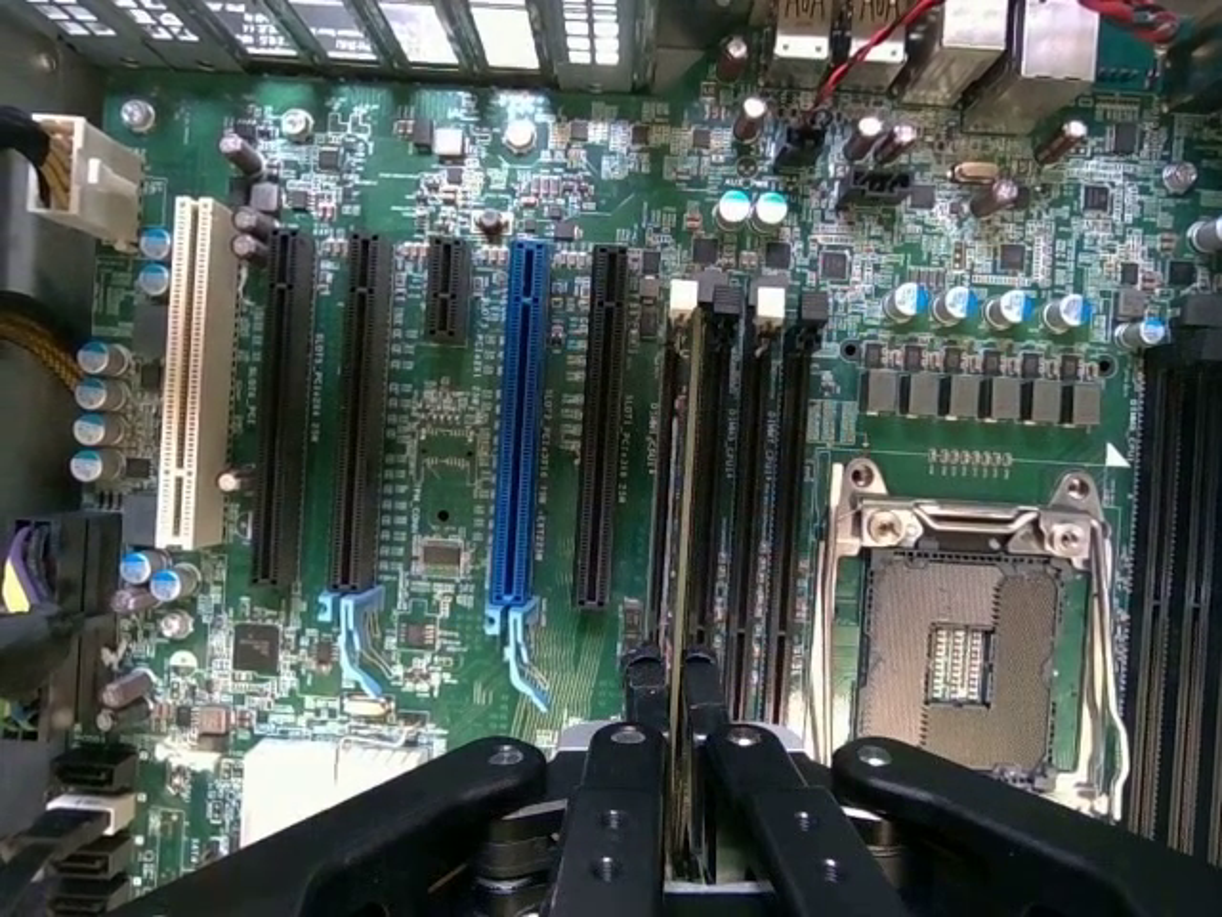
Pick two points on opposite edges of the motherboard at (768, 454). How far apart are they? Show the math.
Physical span ≈ 27.0 cm
Edge pixels: (94, 482), (1136, 439)
Apparent span = √((1136 - 94)² + (482 - 439)²) = 1043 px
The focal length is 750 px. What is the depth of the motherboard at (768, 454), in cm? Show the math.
Depth = focal length × physical span / apparent span = 750 × 27.0 / 1043 = 19.4 cm
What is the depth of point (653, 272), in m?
0.193
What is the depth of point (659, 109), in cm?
19.4
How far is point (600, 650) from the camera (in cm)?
19.4
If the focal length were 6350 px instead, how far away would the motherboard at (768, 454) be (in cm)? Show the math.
Depth = focal length × physical span / apparent span = 6350 × 27.0 / 1043 = 164.4 cm
